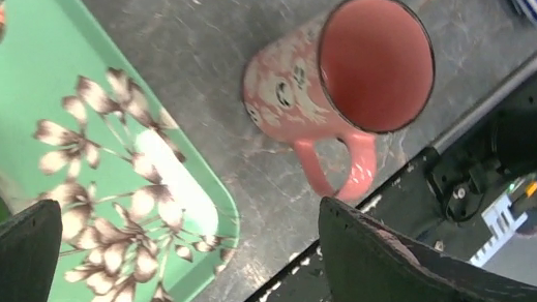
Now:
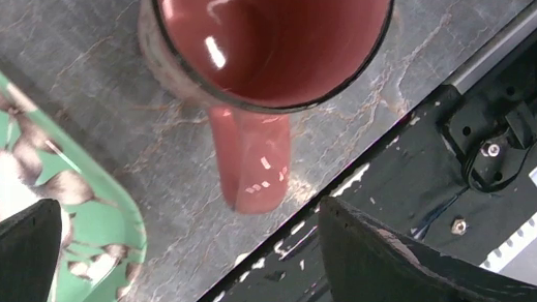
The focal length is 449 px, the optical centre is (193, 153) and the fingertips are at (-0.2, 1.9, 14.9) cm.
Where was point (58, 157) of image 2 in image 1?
[181, 165]
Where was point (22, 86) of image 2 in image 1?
[167, 110]
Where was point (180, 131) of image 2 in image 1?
[261, 157]
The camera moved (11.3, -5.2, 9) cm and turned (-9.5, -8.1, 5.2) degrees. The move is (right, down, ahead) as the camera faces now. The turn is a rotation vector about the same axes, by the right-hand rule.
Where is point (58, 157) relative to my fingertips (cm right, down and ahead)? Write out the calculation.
Match in image 1: (181, 165)
Lens distortion: small
Without the rotation = (181, 165) rotated by (9.5, 8.1, -5.2) degrees = (243, 88)
Shift in x = 243 − 58 = 185 px
Pixels from centre = 243 − 193 = 50 px
Depth = (focal length × move right − pixels from centre × move ahead) / shift = (449 × 11.3 − 50 × 9) / 185 = (5073.7 − 450) / 185 = 4623.7 / 185 = 25.0 cm
Right of the camera = (x − centre x) × depth / focal length = (58 − 193) × 25.0 / 449 = -7.5 cm
Down from the camera = (y − centre y) × depth / focal length = (157 − 153) × 25.0 / 449 = 0.2 cm
From the fingertips = (right, down, depth) − fingertips = (-7.5, 0.2, 25.0) − (-0.2, 1.9, 14.9) = (-7.3, -1.7, 10.1) cm
Would closing now pinch that exact spot? no
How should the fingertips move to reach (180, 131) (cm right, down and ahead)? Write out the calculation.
Match in image 1: (261, 157)
Lens distortion: small
Without the rotation = (261, 157) rotated by (9.5, 8.1, -5.2) degrees = (326, 71)
Shift in x = 326 − 180 = 146 px
Pixels from centre = 326 − 193 = 133 px
Depth = (focal length × move right − pixels from centre × move ahead) / shift = (449 × 11.3 − 133 × 9) / 146 = (5073.7 − 1197) / 146 = 3876.7 / 146 = 26.6 cm
Right of the camera = (x − centre x) × depth / focal length = (180 − 193) × 26.6 / 449 = -0.8 cm
Down from the camera = (y − centre y) × depth / focal length = (131 − 153) × 26.6 / 449 = -1.3 cm
From the fingertips = (right, down, depth) − fingertips = (-0.8, -1.3, 26.6) − (-0.2, 1.9, 14.9) = (-0.6, -3.2, 11.7) cm
Would closing now pinch that exact spot? no
